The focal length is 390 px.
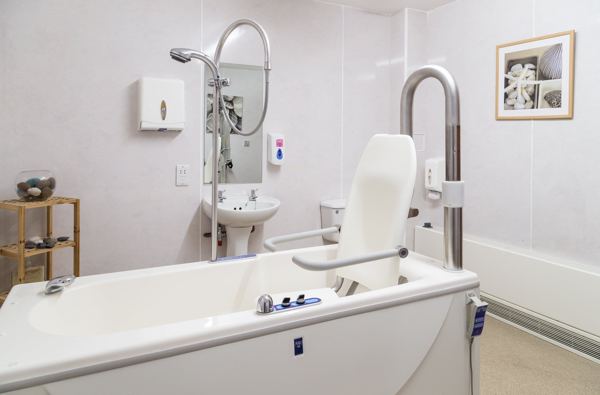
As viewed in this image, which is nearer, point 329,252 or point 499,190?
point 329,252

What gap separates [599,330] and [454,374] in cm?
132

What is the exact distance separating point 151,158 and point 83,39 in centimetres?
85

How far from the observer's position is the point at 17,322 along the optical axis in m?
1.19

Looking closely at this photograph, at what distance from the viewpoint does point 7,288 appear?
2.40 metres

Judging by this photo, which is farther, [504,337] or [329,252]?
[504,337]

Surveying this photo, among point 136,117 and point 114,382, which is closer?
point 114,382

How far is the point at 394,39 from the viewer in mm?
3637

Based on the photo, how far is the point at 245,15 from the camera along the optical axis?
3002 mm

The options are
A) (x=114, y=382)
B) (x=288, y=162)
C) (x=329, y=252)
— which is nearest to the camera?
(x=114, y=382)

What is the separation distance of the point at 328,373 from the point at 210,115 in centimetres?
215

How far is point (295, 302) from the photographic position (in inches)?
52.7

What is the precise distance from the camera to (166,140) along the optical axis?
2.78 m

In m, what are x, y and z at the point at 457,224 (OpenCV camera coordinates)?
(0.67, 0.11, 1.65)

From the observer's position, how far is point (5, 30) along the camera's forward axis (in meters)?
2.31

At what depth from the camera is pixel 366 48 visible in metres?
3.56

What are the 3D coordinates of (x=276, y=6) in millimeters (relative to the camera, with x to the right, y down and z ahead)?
(-190, -1531, 3115)

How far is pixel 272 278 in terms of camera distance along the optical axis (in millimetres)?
1953

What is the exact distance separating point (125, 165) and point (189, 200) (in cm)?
50

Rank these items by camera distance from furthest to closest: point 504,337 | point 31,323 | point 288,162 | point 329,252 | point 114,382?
point 288,162 → point 504,337 → point 329,252 → point 31,323 → point 114,382

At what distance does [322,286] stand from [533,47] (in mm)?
2247

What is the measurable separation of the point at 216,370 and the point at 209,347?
0.24 feet

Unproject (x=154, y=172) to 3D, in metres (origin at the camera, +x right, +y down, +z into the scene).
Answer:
(-1.03, -0.18, 2.76)
